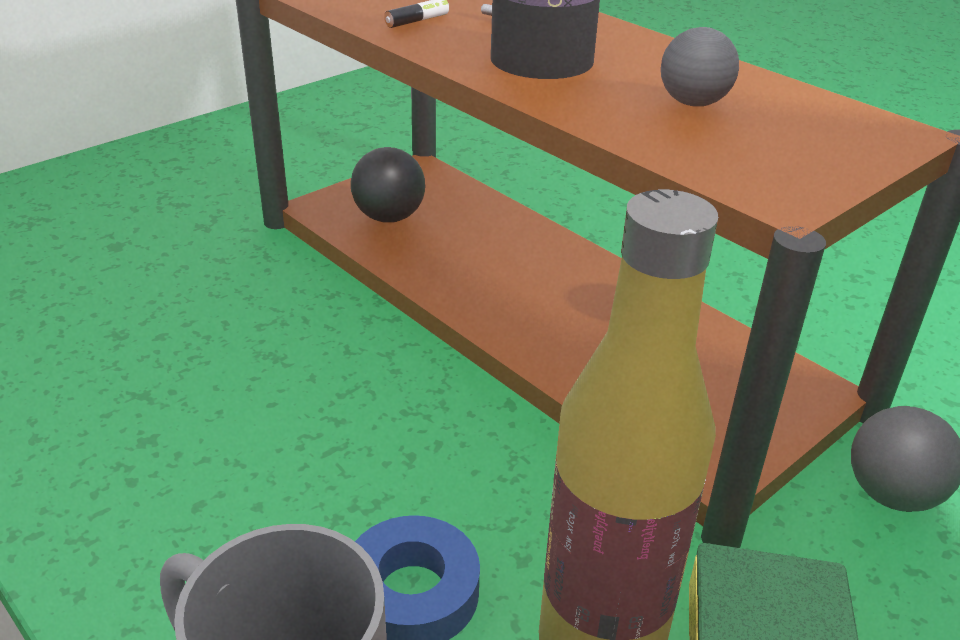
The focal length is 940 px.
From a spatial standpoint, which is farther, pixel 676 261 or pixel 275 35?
pixel 275 35

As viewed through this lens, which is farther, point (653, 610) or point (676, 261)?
point (653, 610)

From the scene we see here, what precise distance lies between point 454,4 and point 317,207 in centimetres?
20.2

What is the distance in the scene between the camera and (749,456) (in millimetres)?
447

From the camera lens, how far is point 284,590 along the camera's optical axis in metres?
0.377

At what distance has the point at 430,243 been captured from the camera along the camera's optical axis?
27.63 inches

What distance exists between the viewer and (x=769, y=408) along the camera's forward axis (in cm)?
42.9

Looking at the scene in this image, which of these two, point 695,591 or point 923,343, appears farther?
point 923,343

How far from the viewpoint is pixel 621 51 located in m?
0.560

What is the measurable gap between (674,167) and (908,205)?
17.94 inches

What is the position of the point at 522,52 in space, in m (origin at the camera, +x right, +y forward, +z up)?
(0.023, 0.516, 0.147)

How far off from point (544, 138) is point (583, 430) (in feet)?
0.615

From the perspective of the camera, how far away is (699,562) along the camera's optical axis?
446mm

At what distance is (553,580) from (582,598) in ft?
0.059

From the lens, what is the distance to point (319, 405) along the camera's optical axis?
0.575 m

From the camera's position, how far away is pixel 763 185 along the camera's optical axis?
16.76 inches

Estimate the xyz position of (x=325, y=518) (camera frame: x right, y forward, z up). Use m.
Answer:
(-0.083, 0.502, -0.106)

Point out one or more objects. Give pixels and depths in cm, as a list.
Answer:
- battery (416, 13): 58.6 cm
